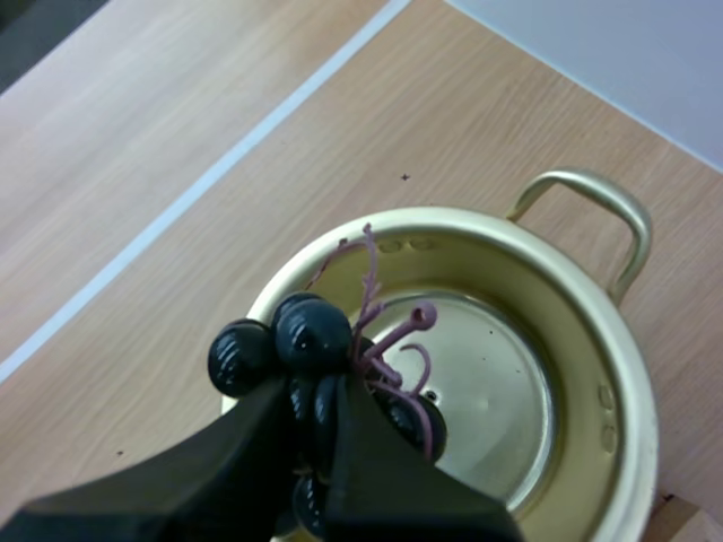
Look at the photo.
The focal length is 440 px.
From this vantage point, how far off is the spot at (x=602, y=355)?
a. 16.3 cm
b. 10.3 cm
a.

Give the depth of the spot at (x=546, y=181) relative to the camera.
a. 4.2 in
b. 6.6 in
b.

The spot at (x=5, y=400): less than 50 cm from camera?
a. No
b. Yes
b.

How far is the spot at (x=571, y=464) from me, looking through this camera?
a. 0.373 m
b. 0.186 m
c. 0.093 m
b.

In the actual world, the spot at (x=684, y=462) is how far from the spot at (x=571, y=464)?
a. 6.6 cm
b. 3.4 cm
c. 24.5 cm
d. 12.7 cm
a.

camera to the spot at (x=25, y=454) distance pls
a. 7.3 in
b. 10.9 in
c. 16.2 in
b.

